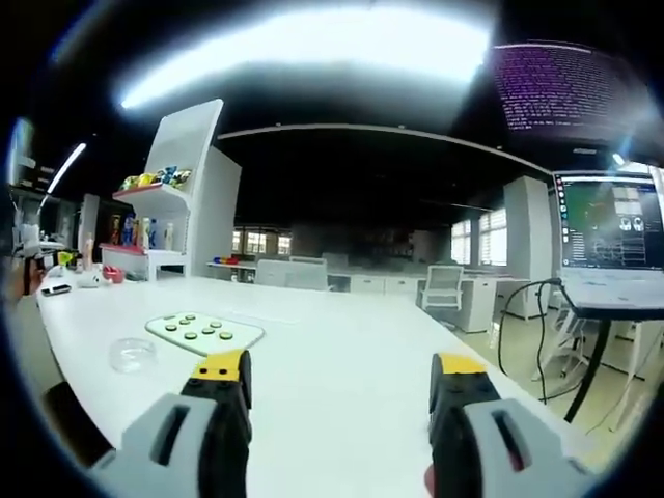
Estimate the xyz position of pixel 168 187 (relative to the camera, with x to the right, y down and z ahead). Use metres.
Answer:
(-1.001, -0.358, 0.916)

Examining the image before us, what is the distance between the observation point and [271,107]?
2.42 meters

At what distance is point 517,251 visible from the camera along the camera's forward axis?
10.108 ft

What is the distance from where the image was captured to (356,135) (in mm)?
3075

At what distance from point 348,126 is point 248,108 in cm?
144.1

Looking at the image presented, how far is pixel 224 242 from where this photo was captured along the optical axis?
3.42m

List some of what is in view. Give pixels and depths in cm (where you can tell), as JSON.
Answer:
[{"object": "pale cutting board", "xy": [205, 332], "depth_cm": 39.7}, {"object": "clear petri dish", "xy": [132, 355]}, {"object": "stand", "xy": [597, 358]}]

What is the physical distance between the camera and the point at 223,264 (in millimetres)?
2591

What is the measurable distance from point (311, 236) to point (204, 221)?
2128 mm

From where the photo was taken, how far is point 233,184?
360.6cm

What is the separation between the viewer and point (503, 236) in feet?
12.03

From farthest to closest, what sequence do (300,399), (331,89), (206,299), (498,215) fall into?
(498,215), (331,89), (206,299), (300,399)

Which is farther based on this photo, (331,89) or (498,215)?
(498,215)

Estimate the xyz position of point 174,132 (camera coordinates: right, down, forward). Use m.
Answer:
(-1.374, -0.957, 1.185)

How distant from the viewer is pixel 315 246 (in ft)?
14.23

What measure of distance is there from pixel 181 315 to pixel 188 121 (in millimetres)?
1603

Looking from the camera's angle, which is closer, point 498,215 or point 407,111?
point 407,111

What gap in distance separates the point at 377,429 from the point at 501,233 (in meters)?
4.88
